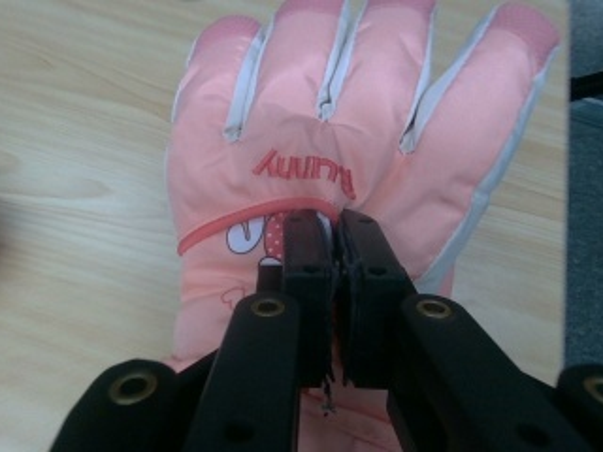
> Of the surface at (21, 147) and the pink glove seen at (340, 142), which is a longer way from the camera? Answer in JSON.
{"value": "surface at (21, 147)"}
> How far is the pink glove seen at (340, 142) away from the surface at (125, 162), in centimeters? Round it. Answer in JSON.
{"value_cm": 13}
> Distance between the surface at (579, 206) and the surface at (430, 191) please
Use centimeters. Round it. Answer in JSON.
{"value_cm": 103}
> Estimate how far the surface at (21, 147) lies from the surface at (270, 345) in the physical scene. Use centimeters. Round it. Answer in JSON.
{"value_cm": 20}
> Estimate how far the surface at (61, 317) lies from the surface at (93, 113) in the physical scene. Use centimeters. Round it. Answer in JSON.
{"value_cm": 11}
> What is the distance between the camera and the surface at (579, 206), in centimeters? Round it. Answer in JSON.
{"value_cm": 96}
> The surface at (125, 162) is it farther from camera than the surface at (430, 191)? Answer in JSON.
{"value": true}
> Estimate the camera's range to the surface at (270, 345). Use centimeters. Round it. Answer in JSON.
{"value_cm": 6}
